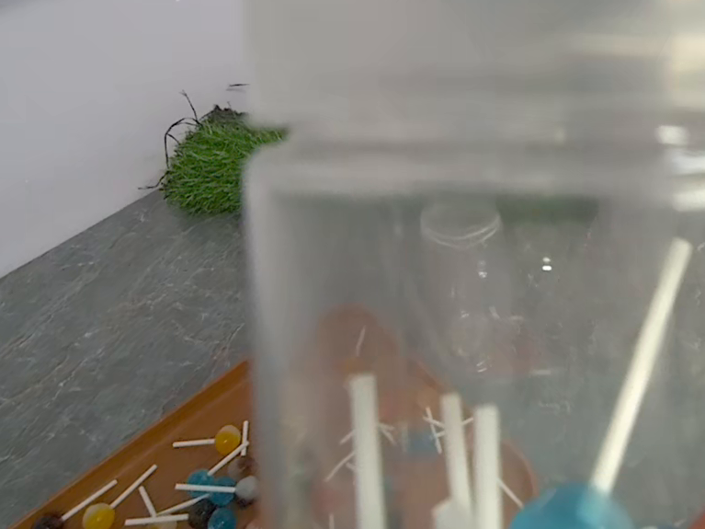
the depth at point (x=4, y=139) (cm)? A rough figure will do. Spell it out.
Fifty-nine centimetres
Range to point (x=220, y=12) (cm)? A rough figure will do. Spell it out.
Sixty-six centimetres
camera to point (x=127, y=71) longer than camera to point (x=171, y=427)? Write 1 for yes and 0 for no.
1
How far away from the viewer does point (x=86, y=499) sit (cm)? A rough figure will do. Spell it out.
Forty-three centimetres
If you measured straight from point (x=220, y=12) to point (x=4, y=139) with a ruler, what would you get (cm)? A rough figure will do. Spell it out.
Twenty centimetres
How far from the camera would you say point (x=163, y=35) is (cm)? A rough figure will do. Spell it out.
Sixty-three centimetres
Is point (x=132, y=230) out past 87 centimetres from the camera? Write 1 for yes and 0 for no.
0
